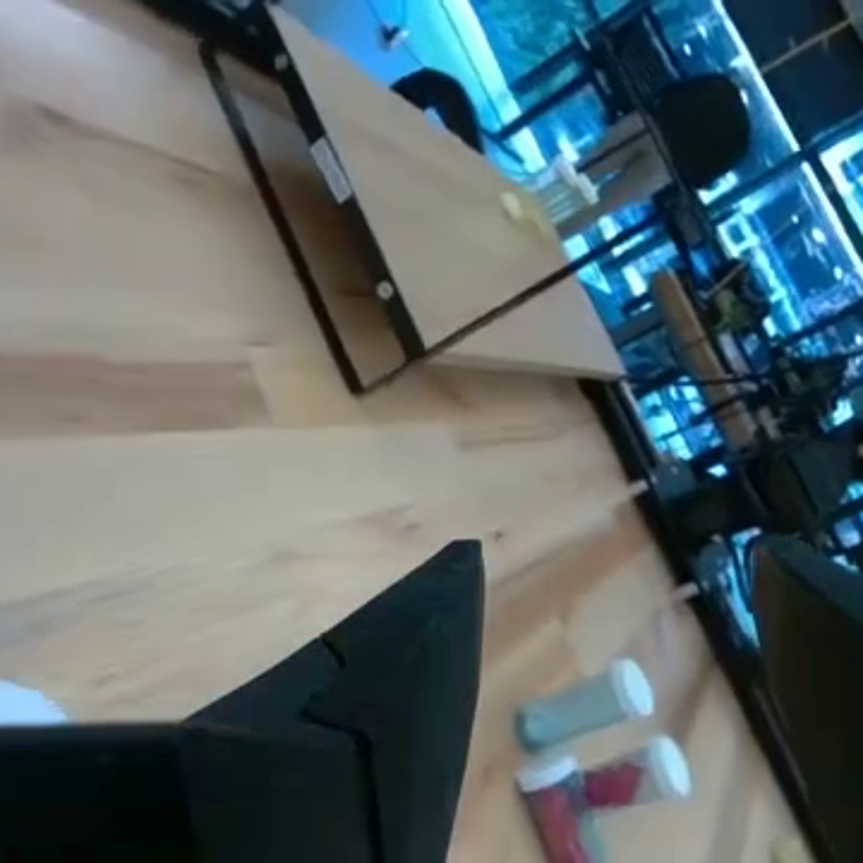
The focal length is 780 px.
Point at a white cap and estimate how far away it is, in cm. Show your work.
Position in the image: (631, 686)
Edge pixels: (617, 659), (645, 714)
Size in the image = sqrt((645 - 617)**2 + (714 - 659)**2) = 62 px
True size ~ 2.7 cm
Depth = focal length * true size / size in the image = 780 * 2.7 / 62 = 34.0 cm
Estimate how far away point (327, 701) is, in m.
0.062
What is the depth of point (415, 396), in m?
0.435
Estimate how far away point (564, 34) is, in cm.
339.2
